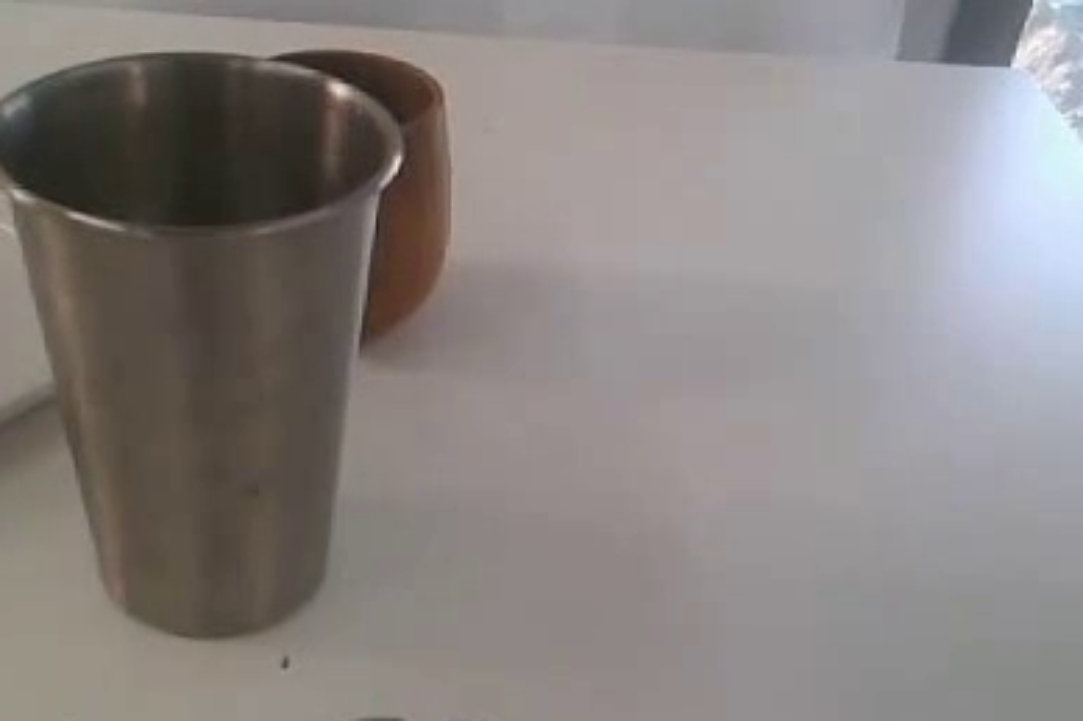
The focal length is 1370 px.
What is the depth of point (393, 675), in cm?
34.0
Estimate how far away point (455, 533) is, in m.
0.386
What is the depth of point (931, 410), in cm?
44.8
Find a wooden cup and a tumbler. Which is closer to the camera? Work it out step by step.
Wooden cup: at (413, 201), depth ≈ 43.5 cm
Tumbler: at (196, 335), depth ≈ 27.5 cm
Compare the depths: 27.5 < 43.5
Closer to the camera: tumbler
